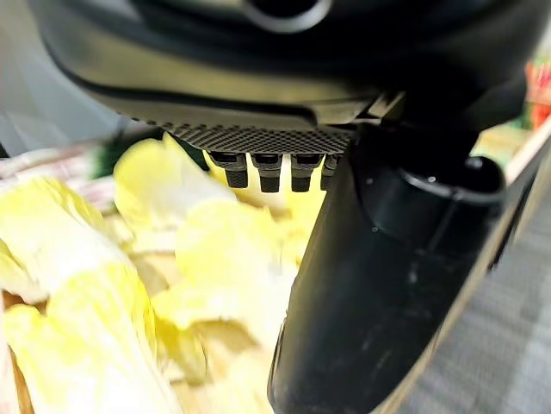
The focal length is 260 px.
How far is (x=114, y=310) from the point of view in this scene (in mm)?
198

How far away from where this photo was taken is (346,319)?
6.6 cm

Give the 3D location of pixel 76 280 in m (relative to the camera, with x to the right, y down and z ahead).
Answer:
(-0.171, 0.051, 0.210)

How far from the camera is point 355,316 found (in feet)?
0.211

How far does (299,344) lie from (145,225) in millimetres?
320

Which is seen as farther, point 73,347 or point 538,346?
point 538,346

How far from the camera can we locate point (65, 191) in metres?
0.309

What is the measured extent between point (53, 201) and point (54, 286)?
10.7 centimetres

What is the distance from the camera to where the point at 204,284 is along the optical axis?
225 millimetres

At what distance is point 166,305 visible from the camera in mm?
223

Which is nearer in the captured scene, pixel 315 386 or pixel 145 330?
pixel 315 386

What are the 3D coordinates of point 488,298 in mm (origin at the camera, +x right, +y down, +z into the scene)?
(685, 279, 902)

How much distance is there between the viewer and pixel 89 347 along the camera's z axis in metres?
0.180

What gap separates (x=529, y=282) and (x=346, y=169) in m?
1.229

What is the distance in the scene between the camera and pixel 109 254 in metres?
0.257

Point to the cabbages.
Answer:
(77,346)

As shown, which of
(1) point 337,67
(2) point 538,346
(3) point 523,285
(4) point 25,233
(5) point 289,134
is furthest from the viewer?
(3) point 523,285
